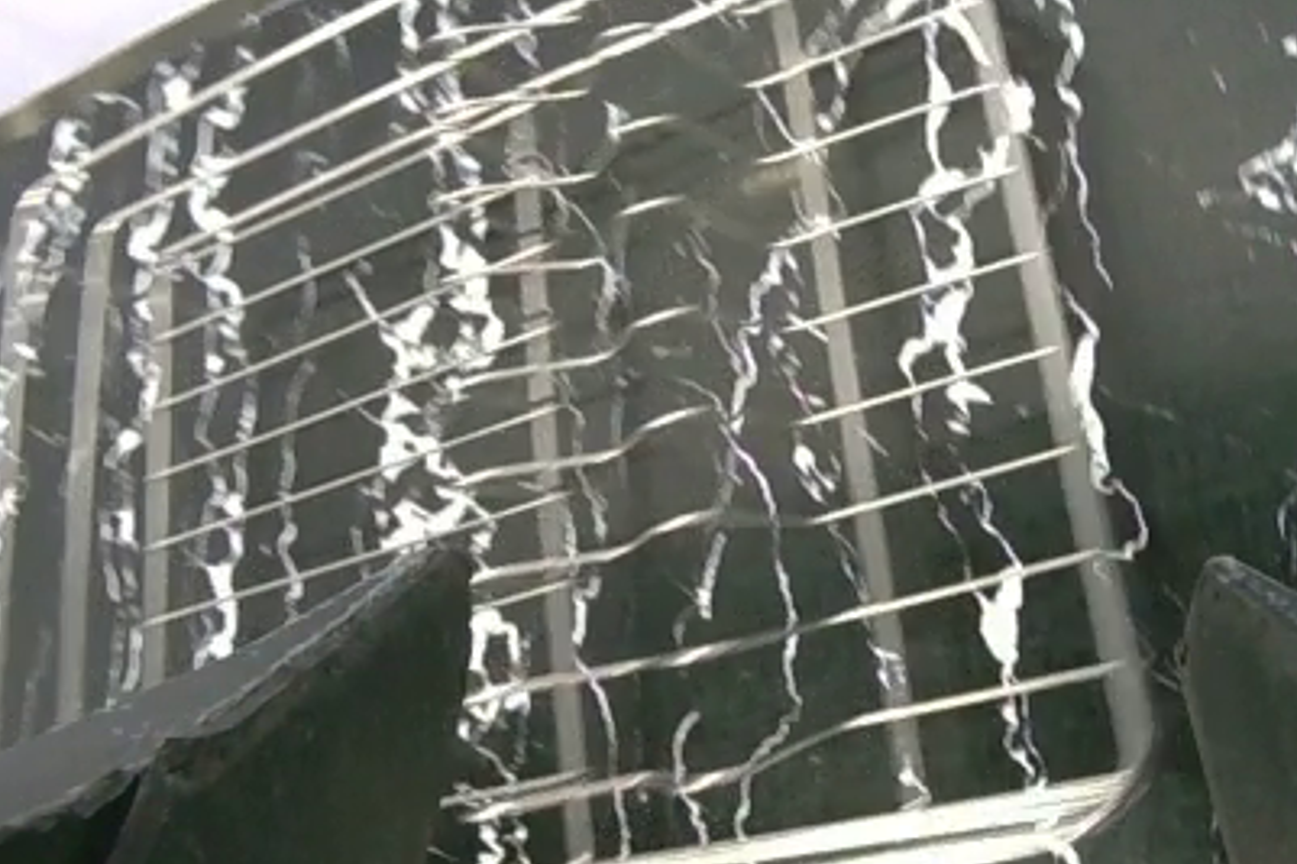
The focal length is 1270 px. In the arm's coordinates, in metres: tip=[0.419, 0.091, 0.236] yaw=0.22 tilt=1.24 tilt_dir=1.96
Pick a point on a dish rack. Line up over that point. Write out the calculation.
Dish rack: at (574, 224)
Going straight down, the gripper lands at: (1188, 738)
Offset right in the picture ≈ -0.206 m
Offset up in the picture ≈ 0.198 m
Picture right, in the arm's axes = (cos(yaw), sin(yaw)) = (cos(0.22), sin(0.22)) = (0.976, 0.218)
Picture up, in the arm's axes = (-sin(yaw), cos(yaw)) = (-0.218, 0.976)
Move = offset right × picture right + offset up × picture up = -0.206 × (0.976, 0.218) + 0.198 × (-0.218, 0.976) = (-0.244, 0.148) m
New position = tip + move = (0.419, 0.091) + (-0.244, 0.148) = (0.175, 0.239) m
Length of the move = √((-0.244)² + 0.148²) = 0.285 m
Already lined up (within 0.02 m)? 0.285 ≥ 0.02, so no
